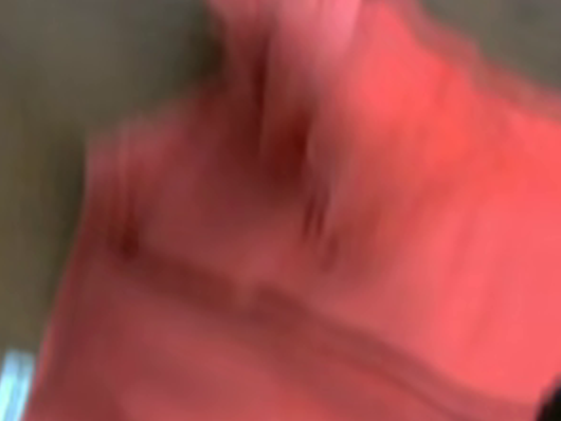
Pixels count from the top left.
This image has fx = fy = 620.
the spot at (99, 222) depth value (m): 0.255
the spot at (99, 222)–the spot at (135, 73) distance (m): 0.074
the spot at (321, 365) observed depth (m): 0.262
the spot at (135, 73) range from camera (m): 0.281
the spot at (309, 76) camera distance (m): 0.261
